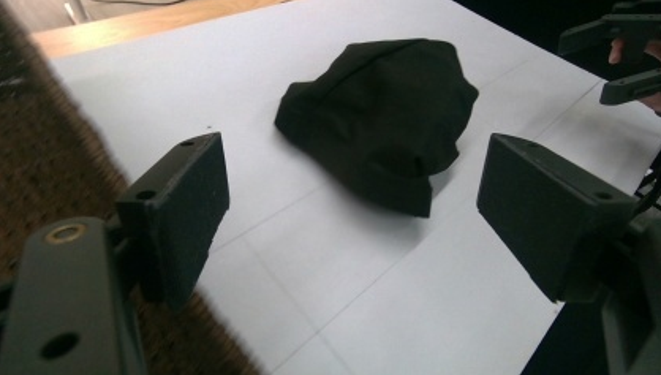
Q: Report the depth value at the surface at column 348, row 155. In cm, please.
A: About 28.0 cm.
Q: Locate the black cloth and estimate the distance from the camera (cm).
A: column 380, row 111, 27.9 cm
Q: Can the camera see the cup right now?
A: No.
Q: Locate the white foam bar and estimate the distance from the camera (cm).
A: This photo doesn't show any white foam bar.
